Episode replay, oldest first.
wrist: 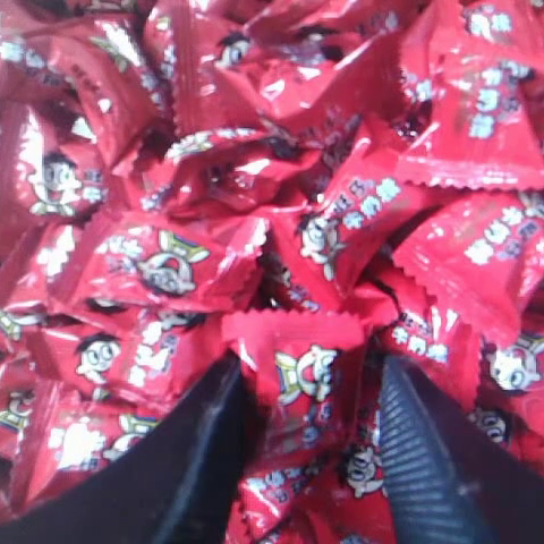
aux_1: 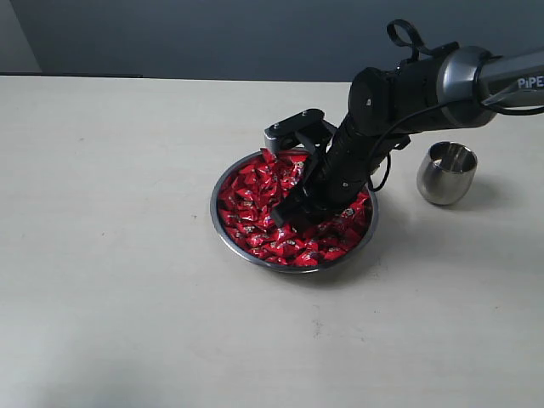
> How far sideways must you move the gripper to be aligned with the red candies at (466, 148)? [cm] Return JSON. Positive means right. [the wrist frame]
{"right_cm": 3.2}
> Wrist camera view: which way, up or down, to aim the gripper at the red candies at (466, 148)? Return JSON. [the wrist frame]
{"result": "up"}
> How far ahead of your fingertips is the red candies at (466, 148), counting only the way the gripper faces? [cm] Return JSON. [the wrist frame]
{"result_cm": 1.4}
